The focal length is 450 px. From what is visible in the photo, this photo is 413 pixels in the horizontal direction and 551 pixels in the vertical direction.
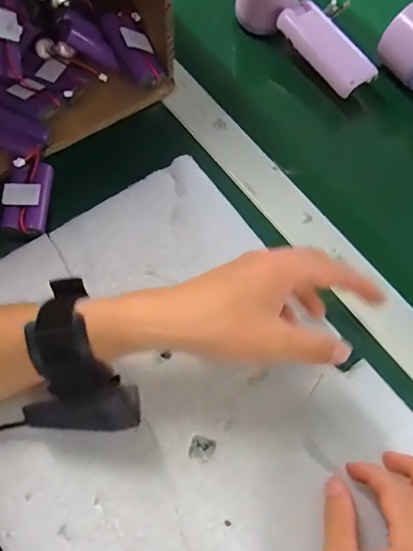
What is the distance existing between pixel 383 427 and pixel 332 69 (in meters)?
0.322

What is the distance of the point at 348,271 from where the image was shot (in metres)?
0.293

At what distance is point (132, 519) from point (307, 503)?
0.386 ft

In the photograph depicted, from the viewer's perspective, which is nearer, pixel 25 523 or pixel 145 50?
pixel 25 523

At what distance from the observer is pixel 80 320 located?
0.250m

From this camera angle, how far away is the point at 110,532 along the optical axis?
269 mm

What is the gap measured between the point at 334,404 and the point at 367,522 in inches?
3.11

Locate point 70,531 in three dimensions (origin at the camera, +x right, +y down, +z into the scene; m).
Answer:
(-0.089, 0.167, 0.268)

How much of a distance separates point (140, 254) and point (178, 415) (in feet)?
0.438

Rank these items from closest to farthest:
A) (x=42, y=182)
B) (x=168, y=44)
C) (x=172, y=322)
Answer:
(x=172, y=322) → (x=42, y=182) → (x=168, y=44)

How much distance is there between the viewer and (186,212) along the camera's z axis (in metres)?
0.384

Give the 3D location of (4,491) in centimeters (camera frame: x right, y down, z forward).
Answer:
(-13.8, 14.7, 28.0)

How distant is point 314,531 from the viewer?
283 mm

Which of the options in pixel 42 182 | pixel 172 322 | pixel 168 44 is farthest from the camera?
pixel 168 44

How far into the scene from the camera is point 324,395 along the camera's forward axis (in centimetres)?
32.3

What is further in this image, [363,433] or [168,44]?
[168,44]

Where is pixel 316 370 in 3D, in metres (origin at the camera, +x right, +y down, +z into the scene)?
(0.081, 0.072, 0.334)

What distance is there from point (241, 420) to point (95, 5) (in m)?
0.390

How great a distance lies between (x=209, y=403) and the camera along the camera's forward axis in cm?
31.8

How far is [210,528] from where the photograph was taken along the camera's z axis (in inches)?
10.99

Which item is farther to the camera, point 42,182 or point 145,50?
point 145,50

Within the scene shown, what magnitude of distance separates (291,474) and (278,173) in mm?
257

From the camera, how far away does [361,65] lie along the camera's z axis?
45.3 cm
